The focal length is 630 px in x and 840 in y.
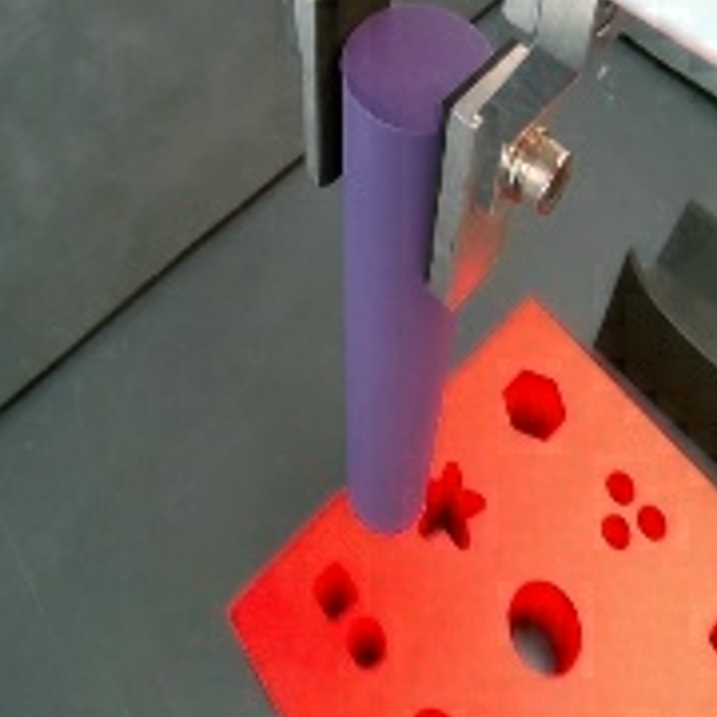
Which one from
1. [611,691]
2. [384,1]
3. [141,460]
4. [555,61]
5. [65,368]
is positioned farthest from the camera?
[65,368]

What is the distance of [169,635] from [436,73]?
30.4cm

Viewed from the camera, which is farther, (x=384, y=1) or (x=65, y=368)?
(x=65, y=368)

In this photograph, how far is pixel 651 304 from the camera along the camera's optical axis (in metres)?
0.37

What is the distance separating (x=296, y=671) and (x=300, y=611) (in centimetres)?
2.1

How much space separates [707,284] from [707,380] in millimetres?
96

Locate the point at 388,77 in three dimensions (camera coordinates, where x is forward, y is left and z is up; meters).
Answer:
(0.129, -0.006, 0.044)

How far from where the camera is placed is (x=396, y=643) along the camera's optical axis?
0.991 feet

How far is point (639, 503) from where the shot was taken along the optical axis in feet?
1.07

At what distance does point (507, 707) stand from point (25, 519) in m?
0.29

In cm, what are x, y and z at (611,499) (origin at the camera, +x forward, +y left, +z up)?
(33.9, -13.7, -5.7)

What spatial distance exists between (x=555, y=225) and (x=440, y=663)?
11.00 inches

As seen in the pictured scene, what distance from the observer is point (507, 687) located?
11.52 inches

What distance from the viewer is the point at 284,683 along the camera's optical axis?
29.6 centimetres

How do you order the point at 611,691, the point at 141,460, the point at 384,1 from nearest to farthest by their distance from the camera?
the point at 384,1 → the point at 611,691 → the point at 141,460

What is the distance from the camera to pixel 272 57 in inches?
19.27

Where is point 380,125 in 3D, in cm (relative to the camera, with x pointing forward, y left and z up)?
(12.4, -0.4, 3.5)

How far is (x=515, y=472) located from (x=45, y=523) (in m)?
0.28

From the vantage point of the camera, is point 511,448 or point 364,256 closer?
point 364,256

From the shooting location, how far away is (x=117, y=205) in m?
0.44

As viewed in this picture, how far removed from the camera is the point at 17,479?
0.40 meters

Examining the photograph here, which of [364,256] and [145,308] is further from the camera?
[145,308]

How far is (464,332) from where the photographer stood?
1.430 feet
